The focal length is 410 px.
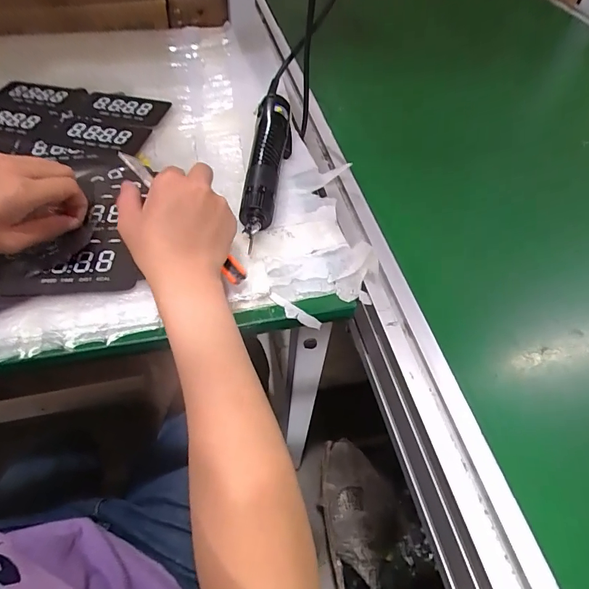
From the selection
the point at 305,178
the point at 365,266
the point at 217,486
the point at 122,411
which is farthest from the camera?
the point at 122,411

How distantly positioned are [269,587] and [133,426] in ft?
3.018

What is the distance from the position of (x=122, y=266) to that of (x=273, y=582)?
27.5 cm

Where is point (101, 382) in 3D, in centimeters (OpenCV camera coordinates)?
(-48.2, 22.1, 103.0)

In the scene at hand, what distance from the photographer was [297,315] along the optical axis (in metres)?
0.358

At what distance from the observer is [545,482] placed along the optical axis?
5.199 ft

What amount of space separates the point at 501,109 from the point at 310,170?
0.737 m

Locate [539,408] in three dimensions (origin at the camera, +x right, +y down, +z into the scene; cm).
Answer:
(99.3, 46.4, 167.0)

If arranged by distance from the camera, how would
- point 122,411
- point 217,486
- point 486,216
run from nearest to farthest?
1. point 217,486
2. point 122,411
3. point 486,216

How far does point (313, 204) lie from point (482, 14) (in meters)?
0.577

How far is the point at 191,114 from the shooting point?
0.516m

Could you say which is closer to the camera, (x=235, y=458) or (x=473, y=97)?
(x=235, y=458)

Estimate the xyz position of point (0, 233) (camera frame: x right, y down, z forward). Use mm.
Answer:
(-233, -48, 326)

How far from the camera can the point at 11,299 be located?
1.132 feet

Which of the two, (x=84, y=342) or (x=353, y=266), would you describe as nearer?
(x=84, y=342)

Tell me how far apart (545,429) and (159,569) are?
1.710m

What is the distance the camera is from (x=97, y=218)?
1.321ft

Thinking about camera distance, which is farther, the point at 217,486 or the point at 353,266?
the point at 353,266

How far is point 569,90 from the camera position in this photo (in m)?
0.929

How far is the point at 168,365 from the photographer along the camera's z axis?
93.6cm

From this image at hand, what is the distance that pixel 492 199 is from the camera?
3.940 feet

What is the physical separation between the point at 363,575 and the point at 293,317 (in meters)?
0.728

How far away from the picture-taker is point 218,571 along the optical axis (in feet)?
0.762
